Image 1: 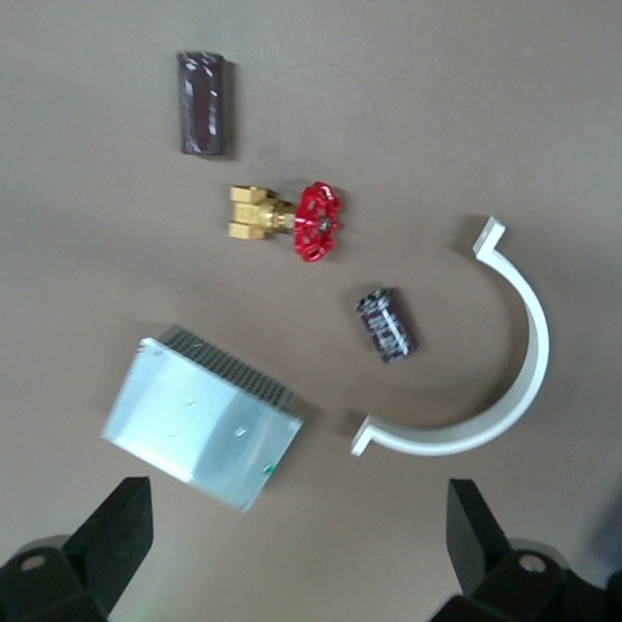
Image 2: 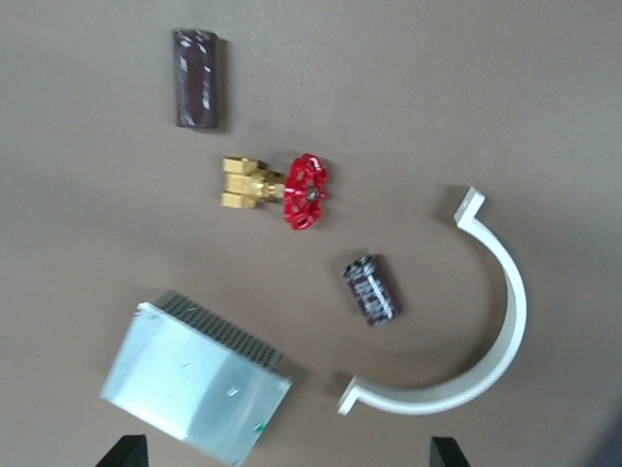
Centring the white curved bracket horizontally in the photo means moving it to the left.
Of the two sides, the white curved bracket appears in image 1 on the right.
